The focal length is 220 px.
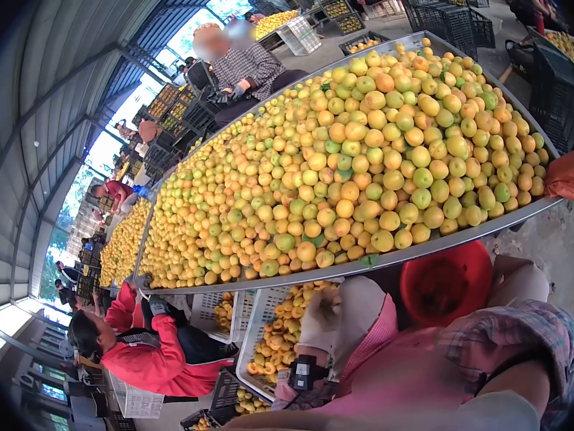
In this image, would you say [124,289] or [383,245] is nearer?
[383,245]

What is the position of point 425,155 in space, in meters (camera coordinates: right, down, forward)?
(0.309, -0.137, 0.412)

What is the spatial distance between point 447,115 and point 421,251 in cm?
33.3

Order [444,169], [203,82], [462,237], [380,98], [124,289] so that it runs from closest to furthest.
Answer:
1. [462,237]
2. [444,169]
3. [380,98]
4. [124,289]
5. [203,82]

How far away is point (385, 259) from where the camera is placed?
1.439 feet

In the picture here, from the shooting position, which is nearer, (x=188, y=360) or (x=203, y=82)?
(x=188, y=360)

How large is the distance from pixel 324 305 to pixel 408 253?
21.8 centimetres

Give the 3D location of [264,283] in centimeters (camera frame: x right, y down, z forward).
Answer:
(-6.6, 20.0, 62.4)

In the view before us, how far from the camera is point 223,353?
985 mm

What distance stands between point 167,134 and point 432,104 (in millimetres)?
3123

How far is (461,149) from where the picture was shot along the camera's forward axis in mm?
354

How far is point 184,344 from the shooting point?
0.756 meters

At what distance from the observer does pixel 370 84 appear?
435mm

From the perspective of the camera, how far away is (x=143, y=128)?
3507 millimetres

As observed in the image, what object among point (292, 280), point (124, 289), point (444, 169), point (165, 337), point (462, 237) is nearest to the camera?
point (462, 237)

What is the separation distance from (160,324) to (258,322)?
452 mm

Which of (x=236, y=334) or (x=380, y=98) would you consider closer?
(x=380, y=98)

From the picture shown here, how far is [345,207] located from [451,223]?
10.45 inches

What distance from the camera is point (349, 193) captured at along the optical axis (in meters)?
0.535

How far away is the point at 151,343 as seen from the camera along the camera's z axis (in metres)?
0.791

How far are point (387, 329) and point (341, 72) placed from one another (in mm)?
679

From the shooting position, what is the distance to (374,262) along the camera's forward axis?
453 millimetres

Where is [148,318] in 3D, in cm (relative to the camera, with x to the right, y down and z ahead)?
(-81.7, 60.0, 99.7)
